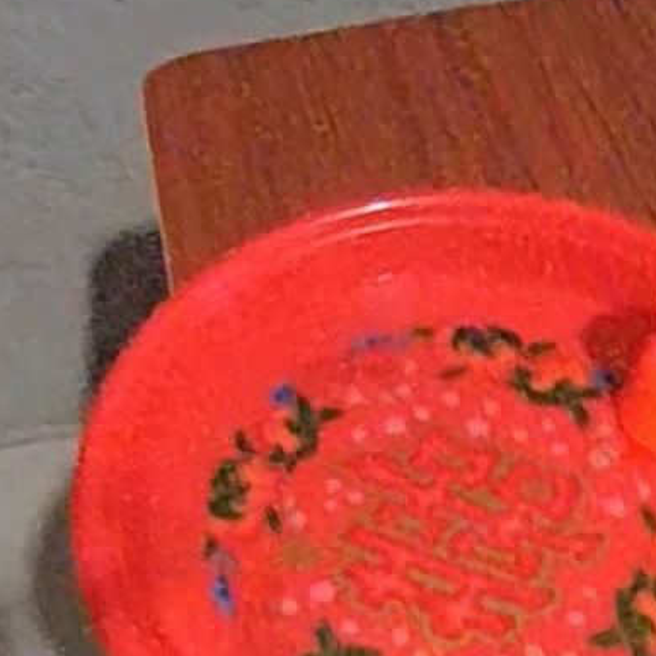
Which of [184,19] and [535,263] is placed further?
[184,19]

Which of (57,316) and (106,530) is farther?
(57,316)

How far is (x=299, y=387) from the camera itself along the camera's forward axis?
490 mm

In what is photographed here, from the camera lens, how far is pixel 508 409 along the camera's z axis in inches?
18.84

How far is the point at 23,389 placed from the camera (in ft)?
3.595

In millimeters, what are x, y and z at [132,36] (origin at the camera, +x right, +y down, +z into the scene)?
(-130, -192, 863)

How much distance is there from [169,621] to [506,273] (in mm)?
192

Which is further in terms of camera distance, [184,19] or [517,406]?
[184,19]

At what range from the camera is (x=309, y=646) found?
41.8 cm

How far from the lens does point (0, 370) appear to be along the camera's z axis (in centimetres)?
107.6

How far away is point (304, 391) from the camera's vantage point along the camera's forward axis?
489 mm

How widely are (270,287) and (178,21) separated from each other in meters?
0.411

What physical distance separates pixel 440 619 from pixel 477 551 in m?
0.030

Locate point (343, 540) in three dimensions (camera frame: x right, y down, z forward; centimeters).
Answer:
(0.5, 7.4, 44.5)

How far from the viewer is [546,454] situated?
465 mm

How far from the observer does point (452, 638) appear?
0.418 m

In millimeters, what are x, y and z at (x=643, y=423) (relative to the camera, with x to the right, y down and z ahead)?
(112, 34, 464)

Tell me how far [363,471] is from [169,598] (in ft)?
0.286

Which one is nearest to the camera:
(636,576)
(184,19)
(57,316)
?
(636,576)

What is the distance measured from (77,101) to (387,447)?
508 mm

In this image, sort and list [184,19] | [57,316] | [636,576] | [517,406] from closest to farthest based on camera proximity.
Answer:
[636,576] < [517,406] < [184,19] < [57,316]

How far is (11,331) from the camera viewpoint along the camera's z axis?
104.8cm

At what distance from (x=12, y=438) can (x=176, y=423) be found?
2.299 ft
